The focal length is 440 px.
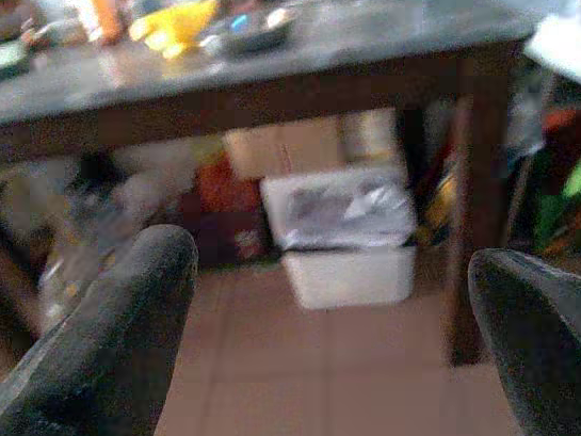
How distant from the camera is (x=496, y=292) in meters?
0.091

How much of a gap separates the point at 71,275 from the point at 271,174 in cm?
64.7

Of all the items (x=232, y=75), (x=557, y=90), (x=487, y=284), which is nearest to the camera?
(x=487, y=284)

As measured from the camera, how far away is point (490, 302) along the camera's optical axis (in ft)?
0.304

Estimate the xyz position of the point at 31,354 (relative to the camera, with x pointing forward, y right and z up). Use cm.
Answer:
(6.3, -3.7, -2.0)

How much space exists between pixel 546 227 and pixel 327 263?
546 millimetres

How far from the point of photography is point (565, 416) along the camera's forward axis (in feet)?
0.219

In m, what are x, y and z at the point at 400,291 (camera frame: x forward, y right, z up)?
(1.094, 0.282, -0.188)

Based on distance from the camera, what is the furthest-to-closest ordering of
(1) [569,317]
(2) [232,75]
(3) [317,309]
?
(3) [317,309] > (2) [232,75] > (1) [569,317]

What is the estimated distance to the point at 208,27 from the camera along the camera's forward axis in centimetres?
67.5

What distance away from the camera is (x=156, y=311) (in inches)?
3.02

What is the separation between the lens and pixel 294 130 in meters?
1.110

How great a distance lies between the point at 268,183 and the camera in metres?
1.183

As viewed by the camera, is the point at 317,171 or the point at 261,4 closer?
the point at 261,4

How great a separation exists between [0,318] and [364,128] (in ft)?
3.157

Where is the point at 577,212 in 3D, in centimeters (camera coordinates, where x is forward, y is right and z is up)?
(100.6, 68.9, 1.3)

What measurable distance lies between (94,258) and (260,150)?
1.825 ft

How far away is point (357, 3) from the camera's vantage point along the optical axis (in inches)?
31.03

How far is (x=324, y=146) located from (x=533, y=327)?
107.9cm

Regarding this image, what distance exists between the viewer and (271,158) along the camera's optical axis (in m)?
1.159

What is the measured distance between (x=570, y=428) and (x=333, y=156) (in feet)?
3.623

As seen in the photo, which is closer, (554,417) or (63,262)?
(554,417)
